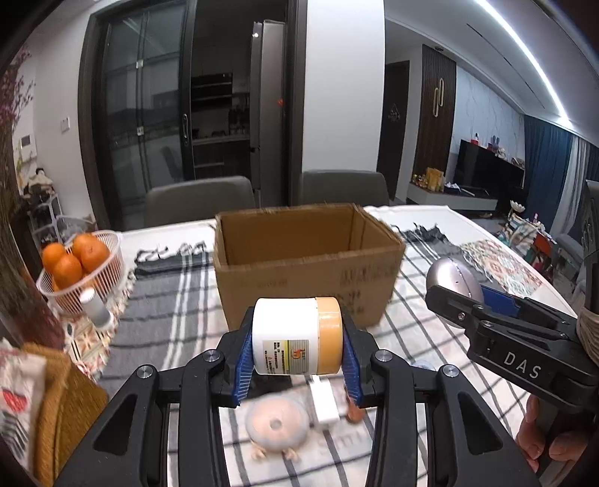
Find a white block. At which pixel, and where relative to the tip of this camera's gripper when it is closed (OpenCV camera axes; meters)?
[324,405], offset (0.029, 0.125, 0.076)

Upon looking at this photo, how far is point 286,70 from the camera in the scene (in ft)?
3.960

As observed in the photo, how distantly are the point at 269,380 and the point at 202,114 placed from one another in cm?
374.0

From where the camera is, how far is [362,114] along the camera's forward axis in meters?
1.357

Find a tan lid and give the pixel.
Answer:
(329,335)

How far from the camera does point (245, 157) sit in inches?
122.80

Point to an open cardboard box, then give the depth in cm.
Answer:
[307, 262], 23.5 cm

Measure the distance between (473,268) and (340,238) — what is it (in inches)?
16.33

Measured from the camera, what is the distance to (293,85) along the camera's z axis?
1.173 meters

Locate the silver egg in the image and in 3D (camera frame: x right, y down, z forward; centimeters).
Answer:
[453,279], at (11.6, 1.8, 14.1)

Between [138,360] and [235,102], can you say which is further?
[235,102]

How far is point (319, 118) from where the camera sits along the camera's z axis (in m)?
1.318

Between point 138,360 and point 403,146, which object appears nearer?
point 138,360

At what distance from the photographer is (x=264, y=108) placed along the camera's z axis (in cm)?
139.5

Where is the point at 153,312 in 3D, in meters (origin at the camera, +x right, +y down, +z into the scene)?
(-0.262, 0.105, 0.352)

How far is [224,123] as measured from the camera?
302.6cm

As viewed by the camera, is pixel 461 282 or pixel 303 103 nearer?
pixel 461 282

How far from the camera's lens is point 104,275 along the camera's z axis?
1.139ft

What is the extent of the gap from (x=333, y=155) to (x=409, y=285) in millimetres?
1292

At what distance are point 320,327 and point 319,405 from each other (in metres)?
0.172

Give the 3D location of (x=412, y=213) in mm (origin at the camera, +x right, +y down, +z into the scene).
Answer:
(434, -156, 781)
